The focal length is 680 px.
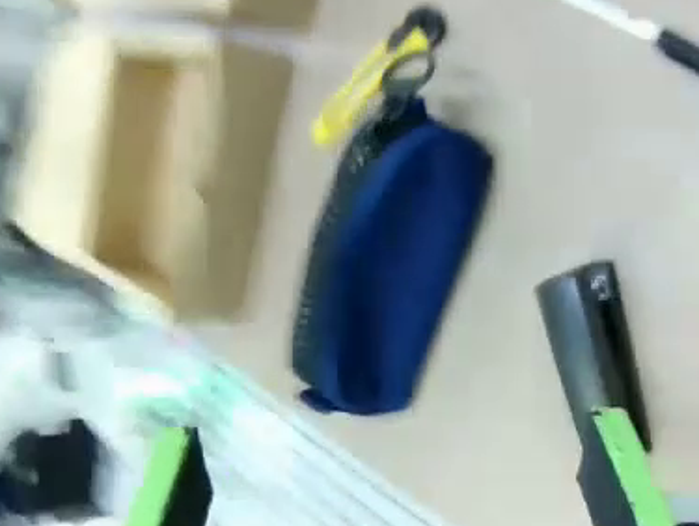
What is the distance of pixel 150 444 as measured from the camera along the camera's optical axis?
933 millimetres

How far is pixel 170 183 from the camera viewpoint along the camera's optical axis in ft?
2.402

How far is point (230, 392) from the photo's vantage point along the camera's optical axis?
88.9 cm

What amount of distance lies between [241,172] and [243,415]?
1.322 feet

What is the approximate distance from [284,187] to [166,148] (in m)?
0.203

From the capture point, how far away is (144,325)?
1.014 m

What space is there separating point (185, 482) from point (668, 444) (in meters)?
0.328

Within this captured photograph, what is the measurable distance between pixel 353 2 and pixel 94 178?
0.333 m

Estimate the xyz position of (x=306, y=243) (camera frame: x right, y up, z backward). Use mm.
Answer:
(-37, 17, -577)

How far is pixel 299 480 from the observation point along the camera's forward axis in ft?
2.602

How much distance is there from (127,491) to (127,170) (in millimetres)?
651

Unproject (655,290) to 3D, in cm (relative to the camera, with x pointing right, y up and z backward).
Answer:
(17.9, -1.6, -37.0)

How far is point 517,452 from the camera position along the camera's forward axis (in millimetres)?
430

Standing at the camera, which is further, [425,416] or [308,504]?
[308,504]

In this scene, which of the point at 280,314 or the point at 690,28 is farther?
the point at 280,314

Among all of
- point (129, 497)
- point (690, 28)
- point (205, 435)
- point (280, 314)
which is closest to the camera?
point (690, 28)

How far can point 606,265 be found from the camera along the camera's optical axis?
0.381 meters

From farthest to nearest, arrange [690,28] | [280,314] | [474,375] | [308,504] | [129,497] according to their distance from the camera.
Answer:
[129,497] → [308,504] → [280,314] → [474,375] → [690,28]

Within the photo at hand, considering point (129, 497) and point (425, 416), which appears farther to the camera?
point (129, 497)

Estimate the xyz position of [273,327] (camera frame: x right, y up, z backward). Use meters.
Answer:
(-0.069, -0.058, -0.604)

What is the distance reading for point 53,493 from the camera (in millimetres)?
2240

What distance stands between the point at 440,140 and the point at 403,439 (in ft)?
0.738

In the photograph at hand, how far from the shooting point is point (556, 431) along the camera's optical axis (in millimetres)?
410
